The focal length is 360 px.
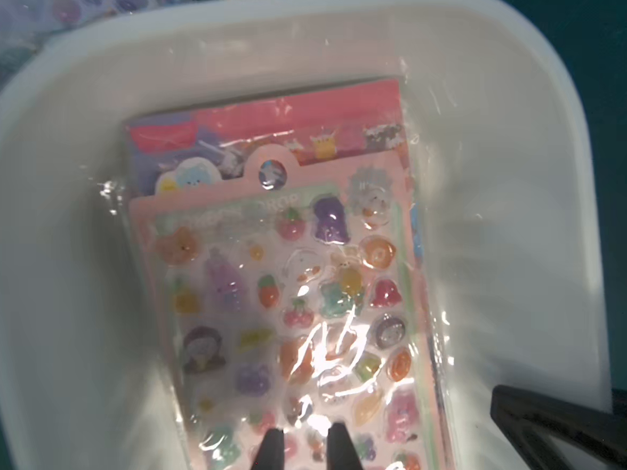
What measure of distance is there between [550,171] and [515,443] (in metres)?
0.096

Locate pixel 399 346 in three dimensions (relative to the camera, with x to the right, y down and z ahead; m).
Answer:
(0.034, 0.041, 0.144)

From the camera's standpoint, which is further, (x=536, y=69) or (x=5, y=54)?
(x=5, y=54)

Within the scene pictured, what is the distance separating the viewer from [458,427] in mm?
179

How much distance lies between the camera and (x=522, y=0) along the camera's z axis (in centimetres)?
20.4

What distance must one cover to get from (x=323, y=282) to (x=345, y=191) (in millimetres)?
32

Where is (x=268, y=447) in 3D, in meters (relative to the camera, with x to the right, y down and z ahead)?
(-0.010, 0.045, 0.082)

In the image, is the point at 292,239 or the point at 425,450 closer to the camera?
the point at 292,239

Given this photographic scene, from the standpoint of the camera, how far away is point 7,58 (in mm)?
149

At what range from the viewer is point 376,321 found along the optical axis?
0.140 meters

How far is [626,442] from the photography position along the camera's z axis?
0.110 meters

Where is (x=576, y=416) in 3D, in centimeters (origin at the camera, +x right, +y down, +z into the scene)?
(8.5, 5.5, 12.1)

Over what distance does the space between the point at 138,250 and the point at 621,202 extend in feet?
0.873

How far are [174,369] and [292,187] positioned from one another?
0.241ft

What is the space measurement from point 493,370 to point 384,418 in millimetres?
49

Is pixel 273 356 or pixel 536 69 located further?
pixel 273 356

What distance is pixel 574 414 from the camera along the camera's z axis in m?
0.121

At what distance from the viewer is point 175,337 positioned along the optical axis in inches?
4.98

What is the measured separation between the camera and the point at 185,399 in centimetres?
13.0

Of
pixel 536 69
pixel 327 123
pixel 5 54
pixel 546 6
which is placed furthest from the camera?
pixel 546 6

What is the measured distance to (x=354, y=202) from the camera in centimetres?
13.1

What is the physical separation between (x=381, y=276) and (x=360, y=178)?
0.118 feet

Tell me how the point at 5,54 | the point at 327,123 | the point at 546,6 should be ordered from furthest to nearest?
the point at 546,6, the point at 5,54, the point at 327,123
